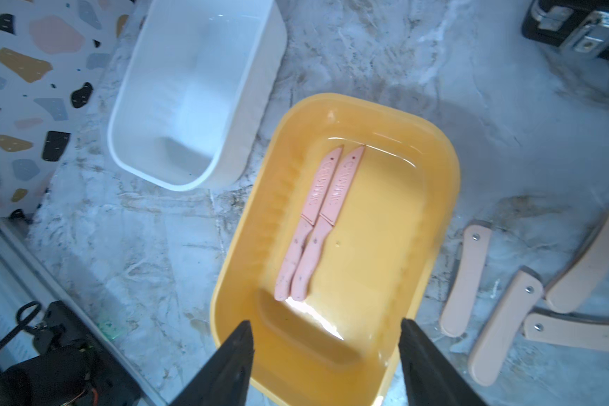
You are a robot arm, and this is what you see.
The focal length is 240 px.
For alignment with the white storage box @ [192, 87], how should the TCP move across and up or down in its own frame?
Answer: Left by 19.5 cm, up by 6.9 cm
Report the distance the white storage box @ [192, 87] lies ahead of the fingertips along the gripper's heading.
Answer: Around 30.0 cm
